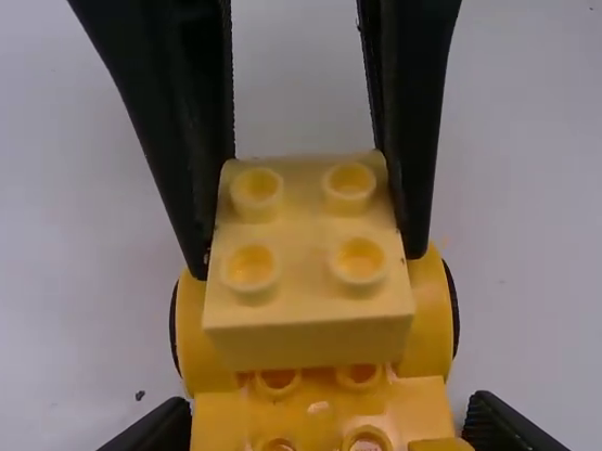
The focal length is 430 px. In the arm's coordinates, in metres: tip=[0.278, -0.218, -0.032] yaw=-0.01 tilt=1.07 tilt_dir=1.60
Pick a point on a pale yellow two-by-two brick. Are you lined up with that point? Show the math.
Pale yellow two-by-two brick: at (308, 234)
Going straight down, the gripper lands at: (330, 417)
Error right in the image ≈ 0.000 m
Error up in the image ≈ 0.020 m
Image right, in the arm's axes = (cos(yaw), sin(yaw)) = (cos(-0.01), sin(-0.01)) = (1.000, -0.010)
Image up, in the arm's axes = (-sin(yaw), cos(yaw)) = (0.010, 1.000)
Move = error right × image right + error up × image up = 0.000 × (1.000, -0.010) + 0.020 × (0.010, 1.000) = (0.000, 0.020) m
Target = tip + move = (0.278, -0.218) + (0.000, 0.020) = (0.278, -0.198) m
Length of the move = √(0.000² + 0.020²) = 0.02000 m
Lined up (within 0.02 m)? 0.02000 ≥ 0.02, so no
